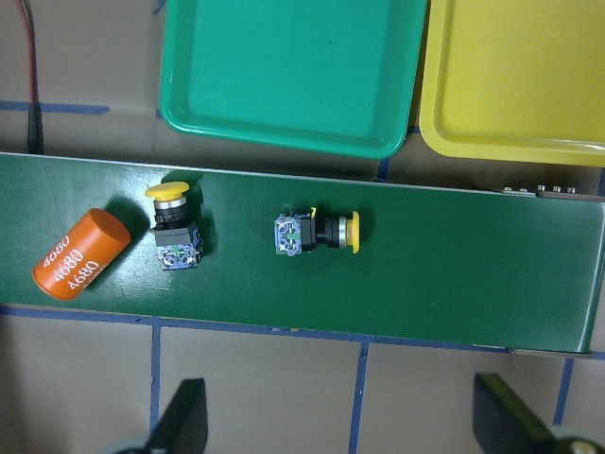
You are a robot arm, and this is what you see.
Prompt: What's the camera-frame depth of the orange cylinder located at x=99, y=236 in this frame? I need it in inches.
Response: 15.5 inches.

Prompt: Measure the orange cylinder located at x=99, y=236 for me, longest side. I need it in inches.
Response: 3.6 inches.

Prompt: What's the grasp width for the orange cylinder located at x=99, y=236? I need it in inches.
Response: 1.8 inches.

